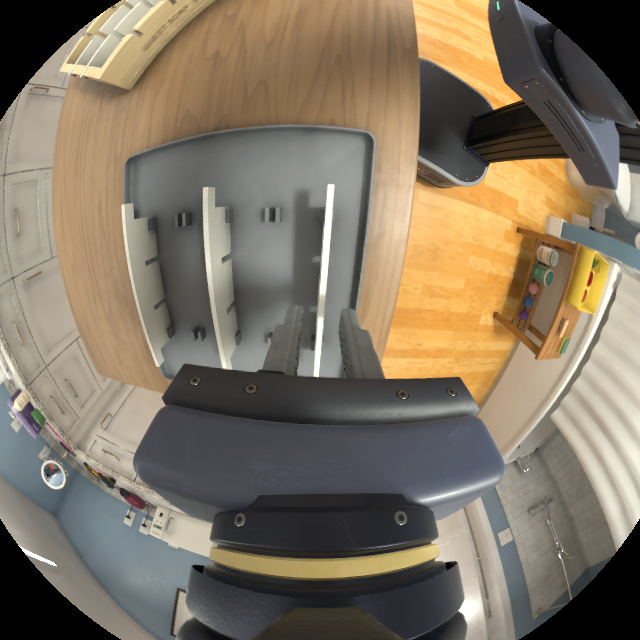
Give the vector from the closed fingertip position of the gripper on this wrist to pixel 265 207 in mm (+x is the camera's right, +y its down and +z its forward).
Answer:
(-54, -109, 34)

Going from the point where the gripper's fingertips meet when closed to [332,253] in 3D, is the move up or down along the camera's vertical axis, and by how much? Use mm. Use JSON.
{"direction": "up", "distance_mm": 66}

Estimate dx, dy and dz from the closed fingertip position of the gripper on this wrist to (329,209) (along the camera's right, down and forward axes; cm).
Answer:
(0.6, -8.2, -0.8)

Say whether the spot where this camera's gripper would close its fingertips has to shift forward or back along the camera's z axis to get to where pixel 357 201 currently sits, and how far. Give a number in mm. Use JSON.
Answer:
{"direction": "forward", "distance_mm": 32}

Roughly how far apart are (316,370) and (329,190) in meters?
0.167

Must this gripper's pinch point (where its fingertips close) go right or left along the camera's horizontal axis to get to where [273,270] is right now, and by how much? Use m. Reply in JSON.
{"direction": "left", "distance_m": 0.049}

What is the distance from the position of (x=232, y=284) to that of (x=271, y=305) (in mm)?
50

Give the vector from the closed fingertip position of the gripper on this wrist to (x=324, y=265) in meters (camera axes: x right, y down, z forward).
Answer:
(0.003, -0.043, 0.013)

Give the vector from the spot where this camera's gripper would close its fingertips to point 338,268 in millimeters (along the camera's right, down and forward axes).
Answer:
(18, -52, 65)

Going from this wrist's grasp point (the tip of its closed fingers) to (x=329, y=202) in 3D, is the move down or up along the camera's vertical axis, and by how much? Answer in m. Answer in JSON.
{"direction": "up", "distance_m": 0.087}

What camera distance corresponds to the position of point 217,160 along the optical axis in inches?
6.76

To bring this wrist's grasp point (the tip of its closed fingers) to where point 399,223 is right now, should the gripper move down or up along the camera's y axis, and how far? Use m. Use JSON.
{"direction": "up", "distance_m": 0.098}

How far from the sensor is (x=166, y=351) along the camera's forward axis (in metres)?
0.282

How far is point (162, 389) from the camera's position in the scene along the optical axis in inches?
12.91

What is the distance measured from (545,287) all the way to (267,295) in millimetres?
1662

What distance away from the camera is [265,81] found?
0.133 metres

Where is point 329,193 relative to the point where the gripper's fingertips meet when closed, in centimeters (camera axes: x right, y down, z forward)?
(0.6, -9.3, -1.4)

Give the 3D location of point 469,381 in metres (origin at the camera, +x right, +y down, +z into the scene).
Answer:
(1.109, 0.456, 1.390)

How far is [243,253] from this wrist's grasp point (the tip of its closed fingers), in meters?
0.119

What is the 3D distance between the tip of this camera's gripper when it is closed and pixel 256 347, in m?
0.142
